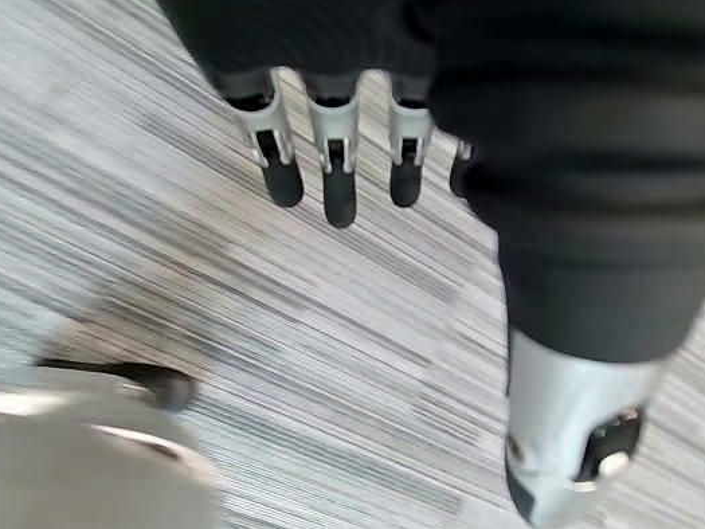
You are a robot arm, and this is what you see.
Input: Give the depth of point (446, 203) relative to the camera.
1) 0.692 metres
2) 0.340 metres
3) 0.485 metres
4) 0.239 metres
Output: 1
Input: How far from the camera would you say point (604, 334) is?
1) 0.127 metres
2) 0.059 metres
Output: 2
Input: Looking at this photo, what's the depth of point (231, 83)?
1) 0.221 metres
2) 0.156 metres
3) 0.077 metres
4) 0.110 metres
Output: 4
Input: Could you figure out which of point (300, 310) and point (520, 351) is farther away?
1) point (300, 310)
2) point (520, 351)
Output: 1
Input: Can you tell how far point (462, 395) is from the camera?
1) 1.431 metres
2) 0.308 metres
3) 0.664 metres
Output: 3
Input: Can you tell how far point (586, 493) is from the camera?
1) 0.081 metres
2) 0.040 metres
Output: 1
